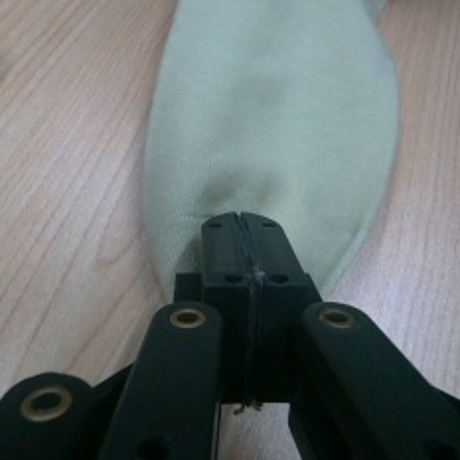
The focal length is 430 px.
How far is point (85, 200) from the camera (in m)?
0.12
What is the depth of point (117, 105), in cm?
14.1
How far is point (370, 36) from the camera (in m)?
0.15
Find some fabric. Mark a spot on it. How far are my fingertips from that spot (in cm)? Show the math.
Where the fingertips would meet: pixel (234, 265), depth ~ 11.4 cm
Fabric: pixel (275, 125), depth ~ 11.9 cm
Forward = object depth - fingertip depth = 11.9 - 11.4 = 0.5 cm
Right of the fingertips ~ 1.2 cm
Down from the fingertips ~ -3.9 cm
Straight-line distance = sqrt(forward**2 + right**2 + down**2) = sqrt(0.5**2 + 1.2**2 + (-3.9)**2) = 4.1 cm
